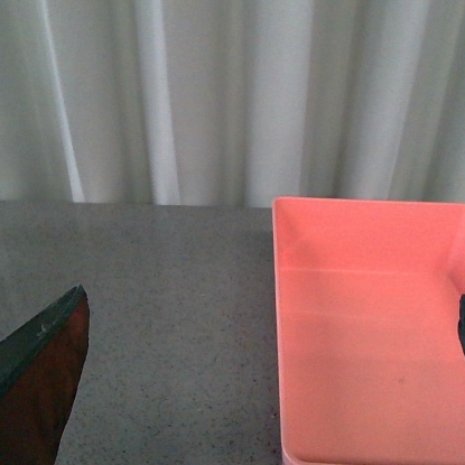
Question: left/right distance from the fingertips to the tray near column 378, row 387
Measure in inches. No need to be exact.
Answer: 5 right

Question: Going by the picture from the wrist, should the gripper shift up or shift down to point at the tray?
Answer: down

